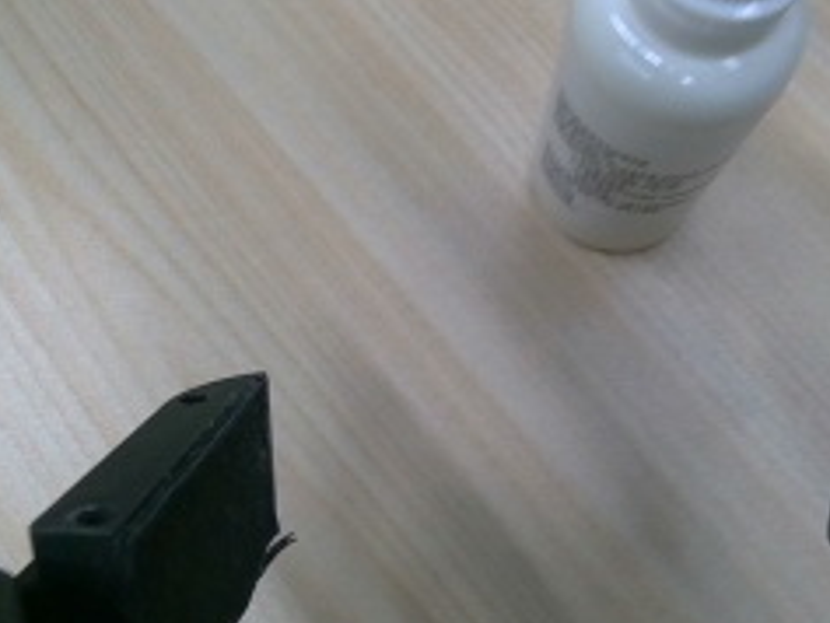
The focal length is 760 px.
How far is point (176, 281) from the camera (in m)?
0.136
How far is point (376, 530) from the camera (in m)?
0.130
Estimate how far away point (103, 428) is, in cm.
13.0
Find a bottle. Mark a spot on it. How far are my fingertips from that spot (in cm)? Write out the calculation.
Where the fingertips would meet: pixel (538, 418), depth: about 11.2 cm
Bottle: pixel (667, 82), depth: about 9.3 cm
Forward = object depth - fingertip depth = 9.3 - 11.2 = -1.9 cm
Right of the fingertips: about 1.4 cm
Down from the fingertips: about -4.3 cm
Total distance = sqrt(forward^2 + right^2 + down^2) = sqrt((-1.9)^2 + 1.4^2 + (-4.3)^2) = 4.9 cm
